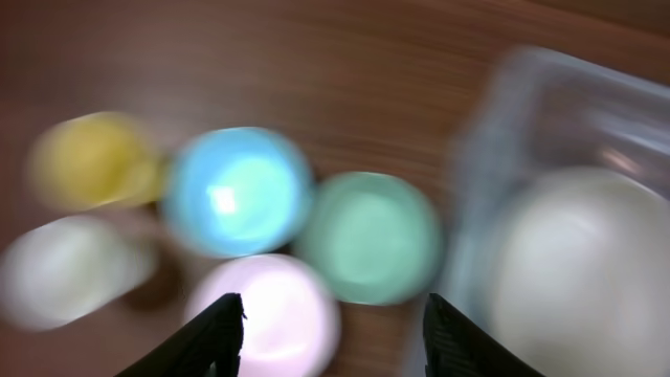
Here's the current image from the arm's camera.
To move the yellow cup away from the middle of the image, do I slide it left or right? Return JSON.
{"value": "left"}
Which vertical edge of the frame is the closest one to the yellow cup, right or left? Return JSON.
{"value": "left"}
